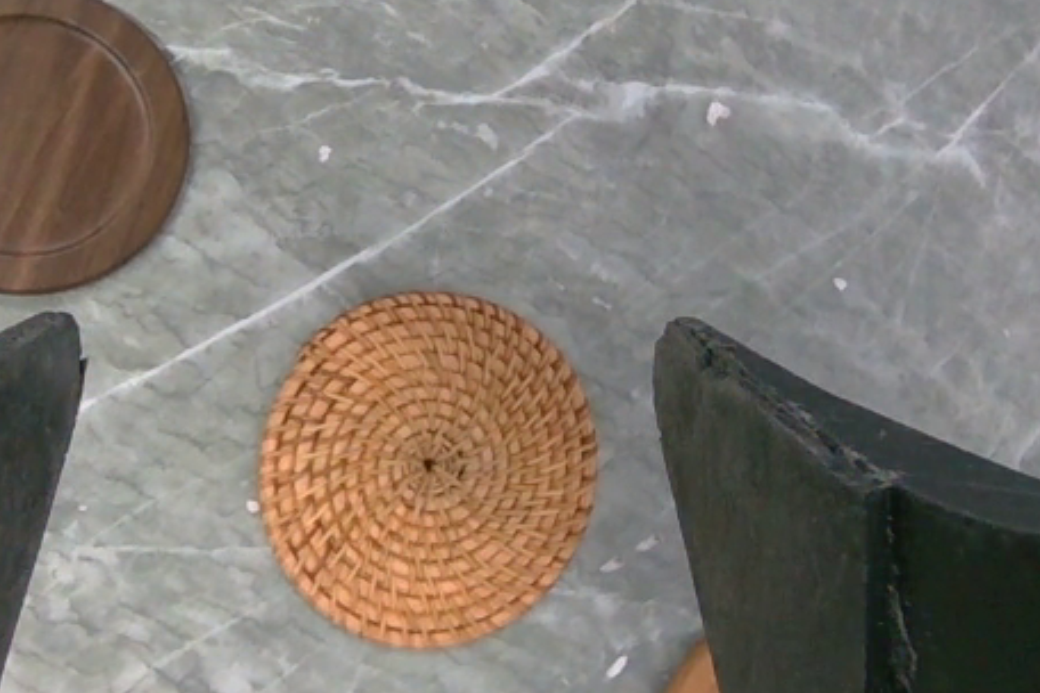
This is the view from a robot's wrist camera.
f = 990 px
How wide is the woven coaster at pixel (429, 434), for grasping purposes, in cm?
10.6
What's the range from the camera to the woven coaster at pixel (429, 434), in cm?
30.3
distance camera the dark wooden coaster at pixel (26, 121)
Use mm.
282
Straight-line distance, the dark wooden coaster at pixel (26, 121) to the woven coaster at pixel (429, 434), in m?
0.150
